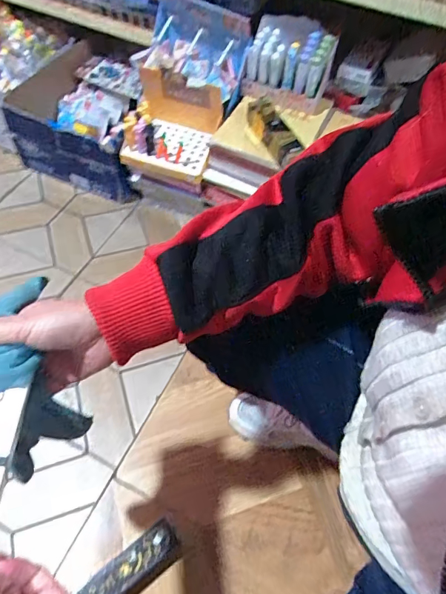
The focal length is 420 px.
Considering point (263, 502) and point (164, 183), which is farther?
point (164, 183)

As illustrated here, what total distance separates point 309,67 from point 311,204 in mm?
595

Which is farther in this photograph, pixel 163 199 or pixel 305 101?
pixel 163 199

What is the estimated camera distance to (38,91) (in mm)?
1100

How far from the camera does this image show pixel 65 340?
341 mm

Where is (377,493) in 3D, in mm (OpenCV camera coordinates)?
(121, 154, 333)

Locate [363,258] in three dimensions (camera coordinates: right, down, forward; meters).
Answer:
(0.115, -0.031, 0.346)

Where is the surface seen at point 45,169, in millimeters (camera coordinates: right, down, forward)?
(-434, -313, 1039)

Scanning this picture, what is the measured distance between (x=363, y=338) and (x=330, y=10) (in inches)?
28.79

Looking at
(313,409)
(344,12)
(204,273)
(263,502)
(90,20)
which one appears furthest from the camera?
(90,20)

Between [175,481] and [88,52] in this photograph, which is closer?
[175,481]

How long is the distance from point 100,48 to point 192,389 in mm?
899

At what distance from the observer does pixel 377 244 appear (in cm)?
32.8

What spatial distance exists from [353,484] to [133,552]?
14.88 inches

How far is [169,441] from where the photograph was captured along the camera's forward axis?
736 mm

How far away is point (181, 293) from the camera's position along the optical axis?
0.365 meters

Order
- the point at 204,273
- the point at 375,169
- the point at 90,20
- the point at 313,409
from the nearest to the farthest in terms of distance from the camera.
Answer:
the point at 375,169, the point at 204,273, the point at 313,409, the point at 90,20

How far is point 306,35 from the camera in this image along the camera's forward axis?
2.703ft

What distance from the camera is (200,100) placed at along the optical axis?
0.842m

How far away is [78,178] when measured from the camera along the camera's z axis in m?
1.027

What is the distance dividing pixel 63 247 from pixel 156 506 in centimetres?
56.5

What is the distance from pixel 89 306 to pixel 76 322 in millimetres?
16

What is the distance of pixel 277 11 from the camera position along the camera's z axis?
0.865m
